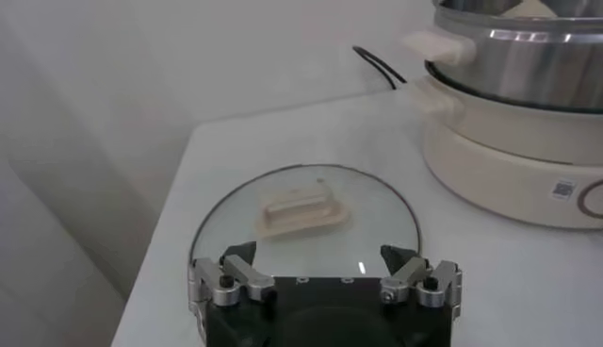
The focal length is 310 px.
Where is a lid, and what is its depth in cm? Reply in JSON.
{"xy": [318, 213], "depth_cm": 34.9}
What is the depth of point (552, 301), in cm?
27.3
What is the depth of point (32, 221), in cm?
52.8
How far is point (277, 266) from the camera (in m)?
0.338
